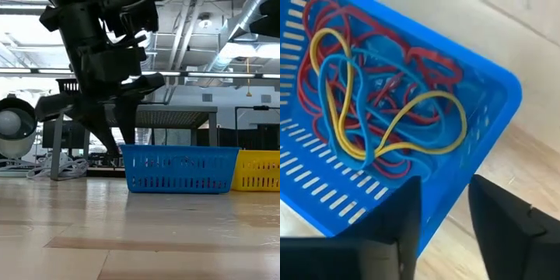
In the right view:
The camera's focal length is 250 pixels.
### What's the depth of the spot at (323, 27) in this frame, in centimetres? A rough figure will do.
Estimated at 16 centimetres.

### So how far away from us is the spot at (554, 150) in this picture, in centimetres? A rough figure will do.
13 centimetres, roughly.

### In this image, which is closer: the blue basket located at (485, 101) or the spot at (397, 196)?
The spot at (397, 196).

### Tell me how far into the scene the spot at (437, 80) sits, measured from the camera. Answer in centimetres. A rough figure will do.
It's about 14 centimetres away.

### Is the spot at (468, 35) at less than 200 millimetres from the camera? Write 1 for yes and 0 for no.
1

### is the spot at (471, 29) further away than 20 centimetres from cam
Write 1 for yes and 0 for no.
0

